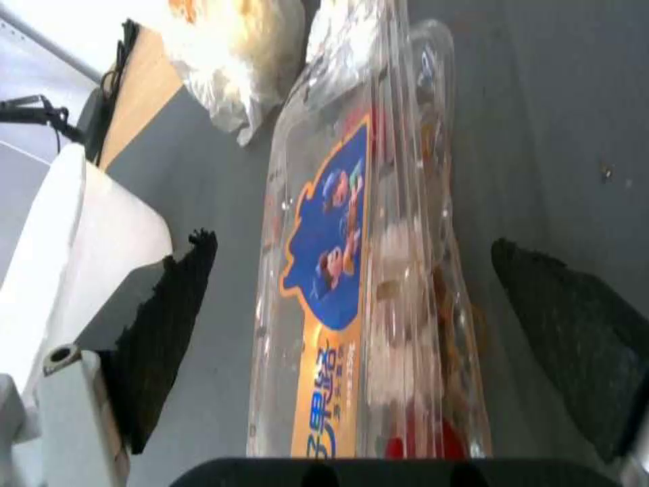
Input: which is deeper the surface at (518, 372) or the surface at (80, 350)
Output: the surface at (518, 372)
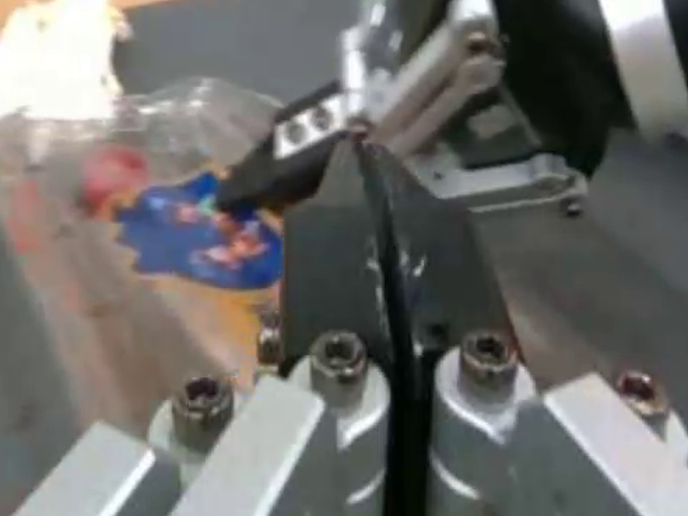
Input: which is deeper the surface at (621, 473) or the surface at (624, 42)
Output: the surface at (624, 42)
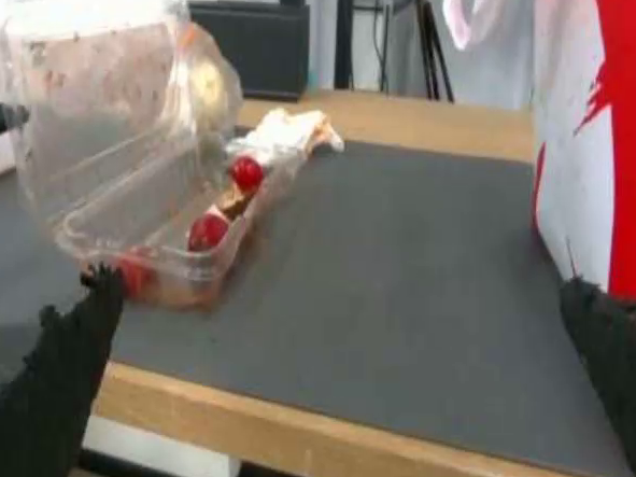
Input: which is deeper the surface at (464, 358) or the surface at (398, 451)
Output: the surface at (464, 358)
